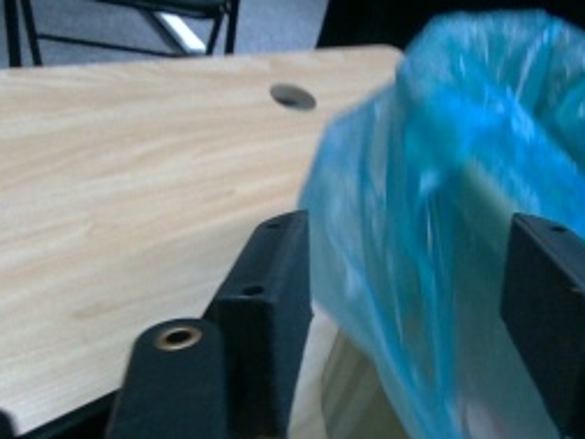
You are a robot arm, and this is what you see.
Is the point at <160, 227> more than 200 mm from where the picture was taken? Answer yes or no.

Yes

Is the point at <396, 336> more than 70 mm from where the picture was taken? Answer yes or no.

Yes

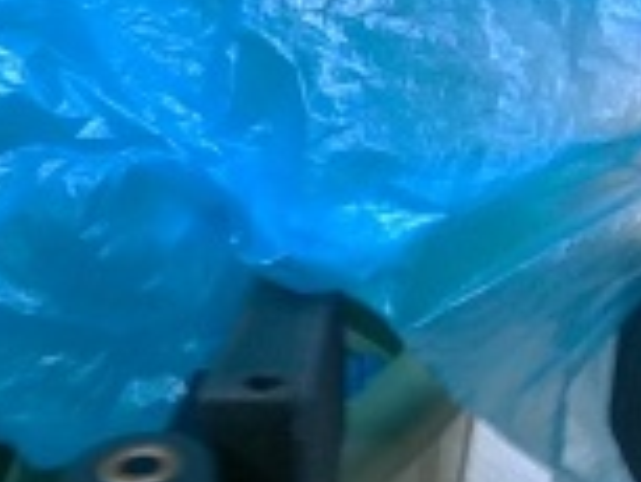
Is the point at <609, 312> more than 140 mm from where the picture was taken? Answer yes or no.

No

Is the point at <123, 245> more than 200 mm from where the picture was taken? Answer yes or no.

No

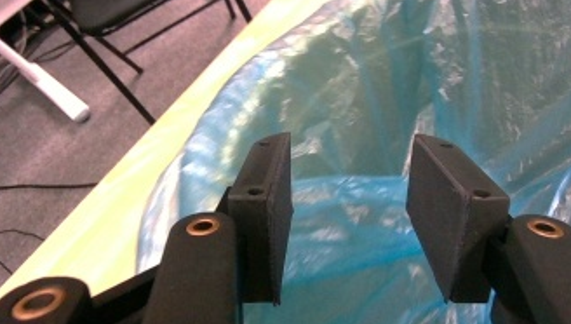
Is the bag at <505, 75> more than 100 mm from where the picture was taken? Answer yes or no.

Yes

Is the point at <60, 249> more than 200 mm from where the picture was taken? Answer yes or no.

Yes

